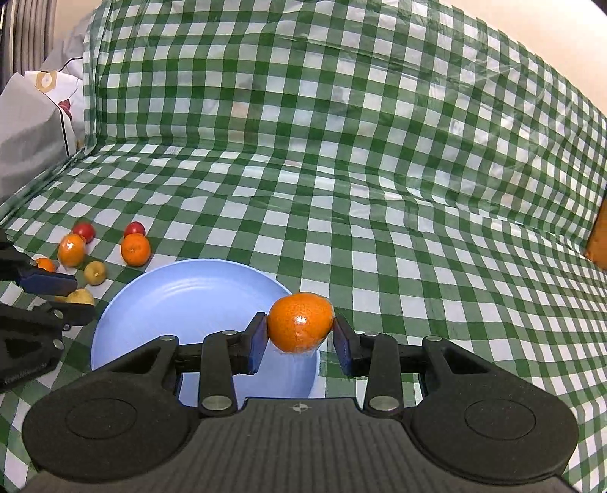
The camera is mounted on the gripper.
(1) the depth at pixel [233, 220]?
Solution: ~378mm.
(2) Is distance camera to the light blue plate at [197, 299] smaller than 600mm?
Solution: Yes.
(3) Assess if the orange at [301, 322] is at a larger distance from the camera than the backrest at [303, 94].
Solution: No.
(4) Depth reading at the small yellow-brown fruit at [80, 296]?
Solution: ~163mm.
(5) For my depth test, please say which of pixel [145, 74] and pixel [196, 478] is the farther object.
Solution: Pixel [145, 74].
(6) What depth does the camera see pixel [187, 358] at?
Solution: ~85mm.
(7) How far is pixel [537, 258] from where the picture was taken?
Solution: ~457mm.
